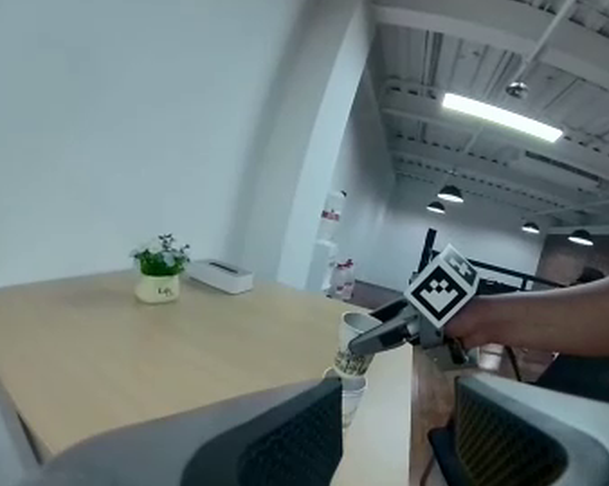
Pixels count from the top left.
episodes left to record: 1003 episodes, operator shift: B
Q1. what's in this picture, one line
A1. A hand-held gripper with a marker cube holds a paper cup over another cup at the edge of a wooden table, seen past the jaws of the camera's own gripper.

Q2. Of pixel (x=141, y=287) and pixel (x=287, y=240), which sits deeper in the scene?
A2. pixel (x=287, y=240)

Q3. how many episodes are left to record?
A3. 1003 episodes

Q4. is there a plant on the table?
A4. Yes, a small potted one

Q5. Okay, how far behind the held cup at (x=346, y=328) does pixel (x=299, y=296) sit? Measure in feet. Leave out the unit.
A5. 2.4

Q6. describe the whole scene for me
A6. A light wood table stands against a pale wall, with a potted plant with white flowers and a white box near the back. On the right, a person's arm reaches in with a gripper device carrying a black-and-white marker cube, holding a patterned paper cup above another cup at the table edge. Behind it is a large room with a bright ceiling light and hanging lamps.

